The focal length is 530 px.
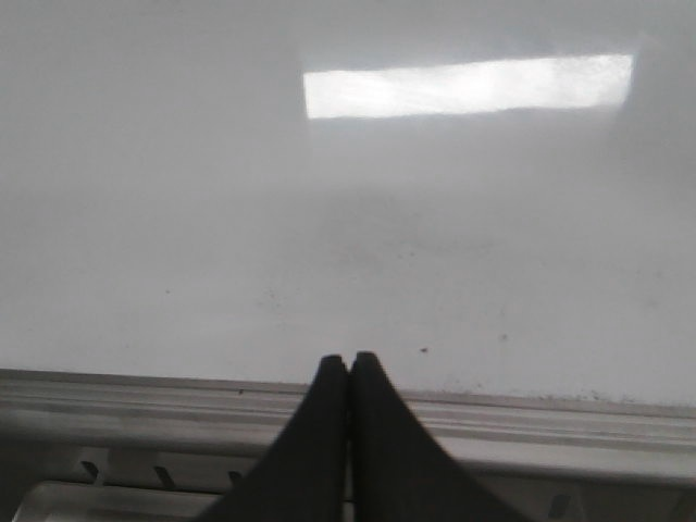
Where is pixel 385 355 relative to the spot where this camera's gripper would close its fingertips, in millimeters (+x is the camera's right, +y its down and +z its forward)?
(9, 0, 45)

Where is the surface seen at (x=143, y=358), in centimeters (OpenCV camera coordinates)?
(-6.6, 3.4, 16.8)

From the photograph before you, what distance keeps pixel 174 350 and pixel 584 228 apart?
0.137m

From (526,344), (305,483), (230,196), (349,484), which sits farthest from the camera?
(230,196)

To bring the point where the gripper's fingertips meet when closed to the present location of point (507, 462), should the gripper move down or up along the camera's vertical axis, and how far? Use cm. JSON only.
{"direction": "down", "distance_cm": 2.5}

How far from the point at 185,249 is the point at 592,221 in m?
0.134

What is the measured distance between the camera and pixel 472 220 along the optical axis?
174 millimetres

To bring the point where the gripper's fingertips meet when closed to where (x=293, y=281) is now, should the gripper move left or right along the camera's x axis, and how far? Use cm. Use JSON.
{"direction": "left", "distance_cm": 2.0}

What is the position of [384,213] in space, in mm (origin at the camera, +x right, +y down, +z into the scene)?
(11, -12, 176)

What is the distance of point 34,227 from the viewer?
18.5cm

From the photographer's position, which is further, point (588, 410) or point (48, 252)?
point (48, 252)

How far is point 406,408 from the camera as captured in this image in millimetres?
90

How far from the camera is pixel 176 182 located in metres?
0.186

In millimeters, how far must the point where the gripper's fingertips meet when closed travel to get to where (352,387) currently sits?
22

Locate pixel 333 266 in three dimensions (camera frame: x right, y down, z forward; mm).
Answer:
(-6, 6, 172)

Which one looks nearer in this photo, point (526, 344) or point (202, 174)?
point (526, 344)

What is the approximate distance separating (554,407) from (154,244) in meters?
0.135

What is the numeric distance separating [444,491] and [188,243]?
0.135m

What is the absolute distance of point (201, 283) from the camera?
0.176m

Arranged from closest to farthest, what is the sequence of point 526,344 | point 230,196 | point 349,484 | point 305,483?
point 305,483 < point 349,484 < point 526,344 < point 230,196

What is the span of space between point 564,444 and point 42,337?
161 mm

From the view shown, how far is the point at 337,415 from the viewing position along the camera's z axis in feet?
0.284

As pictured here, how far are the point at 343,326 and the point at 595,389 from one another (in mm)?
75

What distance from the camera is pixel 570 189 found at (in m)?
0.175

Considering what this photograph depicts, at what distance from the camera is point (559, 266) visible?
0.558 ft

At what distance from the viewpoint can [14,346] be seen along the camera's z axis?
0.173m
